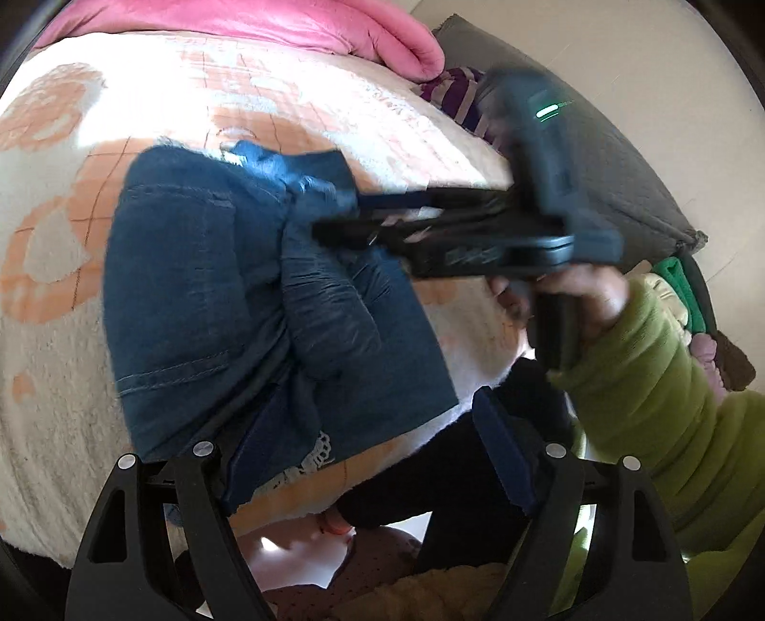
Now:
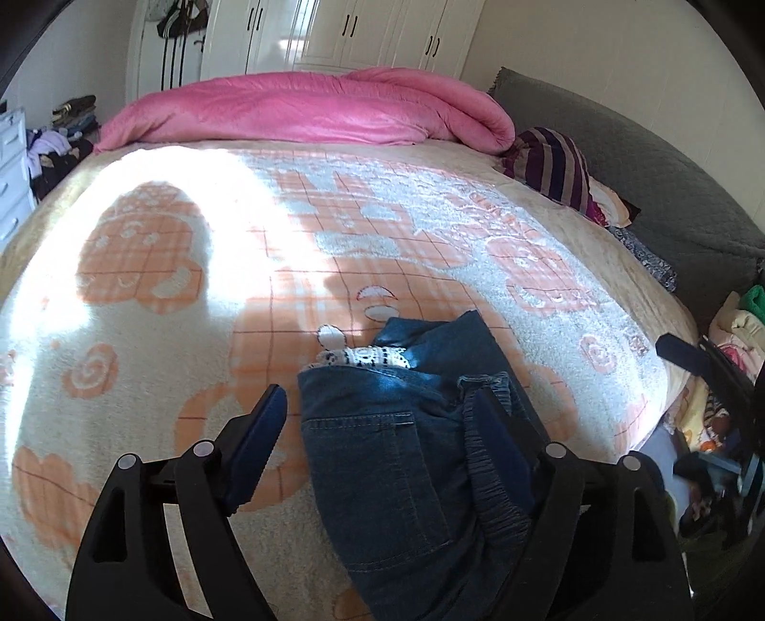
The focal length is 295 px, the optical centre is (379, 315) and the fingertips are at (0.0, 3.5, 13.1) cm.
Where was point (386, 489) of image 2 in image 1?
[181, 268]
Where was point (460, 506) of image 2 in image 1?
[265, 307]
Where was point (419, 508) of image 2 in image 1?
[214, 294]
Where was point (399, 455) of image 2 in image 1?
[205, 234]
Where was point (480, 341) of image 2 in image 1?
[336, 173]
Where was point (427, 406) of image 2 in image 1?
[253, 196]
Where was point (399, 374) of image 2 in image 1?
[233, 166]
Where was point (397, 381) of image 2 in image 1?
[227, 168]
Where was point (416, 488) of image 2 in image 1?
[216, 271]
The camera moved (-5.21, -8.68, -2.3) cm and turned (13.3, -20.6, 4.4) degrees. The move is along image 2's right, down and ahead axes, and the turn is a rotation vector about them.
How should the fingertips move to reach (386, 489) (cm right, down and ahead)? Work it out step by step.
Match in image 1: (181, 268)
Lens distortion: too large to triangulate
Depth ~ 15.1 cm
Right of the camera ~ 0.4 cm
Down from the camera ~ 10.3 cm
Offset = (right, down, depth) - fingertips = (0.4, 10.3, 15.1) - (0.0, 3.5, 13.1) = (0.4, 6.8, 2.0) cm
Between the fingers? no
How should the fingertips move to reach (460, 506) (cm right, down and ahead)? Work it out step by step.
Match in image 1: (265, 307)
Lens distortion: too large to triangulate
Depth ~ 14.3 cm
Right of the camera ~ 4.8 cm
Down from the camera ~ 11.4 cm
Offset = (right, down, depth) - fingertips = (4.8, 11.4, 14.3) - (0.0, 3.5, 13.1) = (4.8, 7.9, 1.2) cm
Between the fingers? no
